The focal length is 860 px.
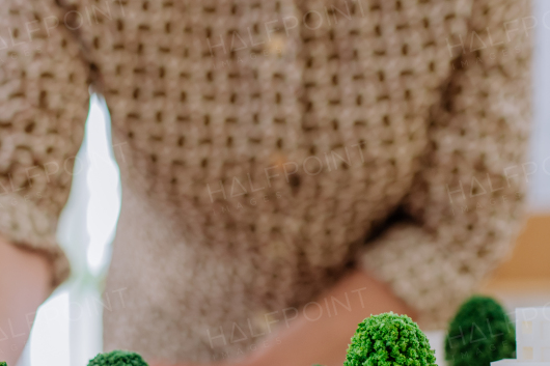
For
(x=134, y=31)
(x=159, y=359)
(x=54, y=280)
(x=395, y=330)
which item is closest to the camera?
(x=395, y=330)

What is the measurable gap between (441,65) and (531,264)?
150 centimetres

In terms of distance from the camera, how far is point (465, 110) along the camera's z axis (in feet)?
4.25

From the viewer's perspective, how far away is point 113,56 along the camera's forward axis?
1.25 meters

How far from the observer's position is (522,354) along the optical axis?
24.7 inches

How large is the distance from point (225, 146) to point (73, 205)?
1.78 m

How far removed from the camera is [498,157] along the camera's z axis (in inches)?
49.7

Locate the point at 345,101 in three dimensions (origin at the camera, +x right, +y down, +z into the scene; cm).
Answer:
(10, -12, 130)

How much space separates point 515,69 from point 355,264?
39 centimetres

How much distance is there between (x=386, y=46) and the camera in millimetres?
1300

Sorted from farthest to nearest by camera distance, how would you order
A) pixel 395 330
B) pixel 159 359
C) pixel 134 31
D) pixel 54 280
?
pixel 159 359 > pixel 134 31 > pixel 54 280 > pixel 395 330

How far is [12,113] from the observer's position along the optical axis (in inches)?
42.8

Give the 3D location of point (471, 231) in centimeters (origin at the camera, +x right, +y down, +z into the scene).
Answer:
(28, 7, 126)

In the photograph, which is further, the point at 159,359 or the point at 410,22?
the point at 159,359

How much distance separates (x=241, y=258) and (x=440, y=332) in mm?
559

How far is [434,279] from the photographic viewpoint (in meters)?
1.20

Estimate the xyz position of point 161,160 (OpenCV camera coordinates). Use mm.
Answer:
(-174, -34, 1307)

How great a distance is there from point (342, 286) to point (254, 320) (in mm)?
284

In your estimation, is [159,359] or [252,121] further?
[159,359]

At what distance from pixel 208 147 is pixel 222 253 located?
23 cm

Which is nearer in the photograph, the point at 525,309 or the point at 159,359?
the point at 525,309

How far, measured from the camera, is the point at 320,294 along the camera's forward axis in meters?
1.47

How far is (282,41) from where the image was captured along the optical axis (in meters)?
1.29
